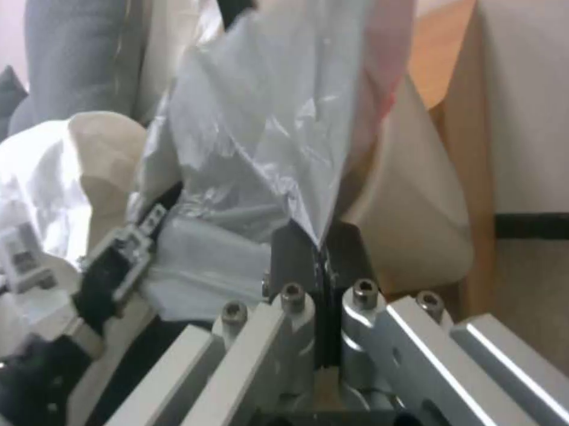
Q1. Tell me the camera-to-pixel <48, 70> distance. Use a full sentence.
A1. The distance from the camera to pixel <48, 70> is 0.551 m.

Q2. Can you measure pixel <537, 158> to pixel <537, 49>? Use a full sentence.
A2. Between pixel <537, 158> and pixel <537, 49>, the distance is 0.172 m.

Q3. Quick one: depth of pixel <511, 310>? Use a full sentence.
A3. Pixel <511, 310> appears at a camera distance of 0.608 m.

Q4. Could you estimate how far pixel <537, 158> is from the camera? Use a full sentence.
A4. The z-distance from the camera to pixel <537, 158> is 0.594 m.

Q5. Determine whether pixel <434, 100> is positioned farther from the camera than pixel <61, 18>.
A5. no

